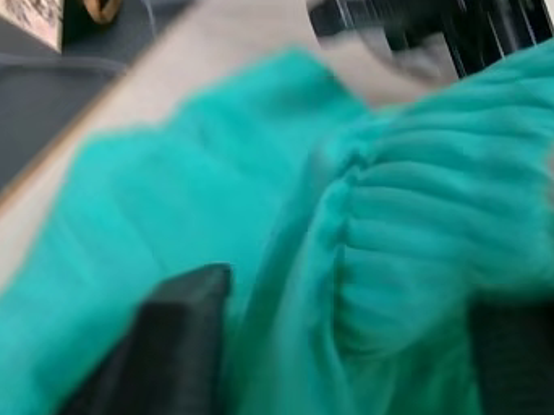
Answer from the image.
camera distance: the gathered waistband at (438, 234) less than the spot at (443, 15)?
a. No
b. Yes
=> b
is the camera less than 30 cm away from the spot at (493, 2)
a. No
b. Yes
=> b
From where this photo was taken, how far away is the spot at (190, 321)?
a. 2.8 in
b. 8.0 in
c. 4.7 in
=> a
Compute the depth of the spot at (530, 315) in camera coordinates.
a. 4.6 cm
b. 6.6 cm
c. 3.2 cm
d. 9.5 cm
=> b
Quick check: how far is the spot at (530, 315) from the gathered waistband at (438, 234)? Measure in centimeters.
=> 1.3 cm
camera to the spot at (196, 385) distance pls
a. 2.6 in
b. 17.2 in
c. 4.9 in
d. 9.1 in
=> a
